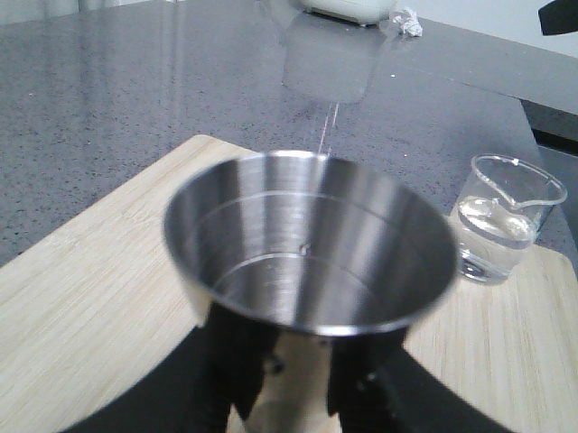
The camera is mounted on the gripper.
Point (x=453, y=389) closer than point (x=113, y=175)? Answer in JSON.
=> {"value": true}
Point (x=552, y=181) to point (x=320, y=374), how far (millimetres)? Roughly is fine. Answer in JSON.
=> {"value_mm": 235}
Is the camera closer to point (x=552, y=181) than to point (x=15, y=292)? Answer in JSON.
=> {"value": false}
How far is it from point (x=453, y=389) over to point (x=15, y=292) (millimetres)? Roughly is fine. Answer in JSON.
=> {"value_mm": 193}
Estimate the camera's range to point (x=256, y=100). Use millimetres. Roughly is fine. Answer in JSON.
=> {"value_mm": 484}
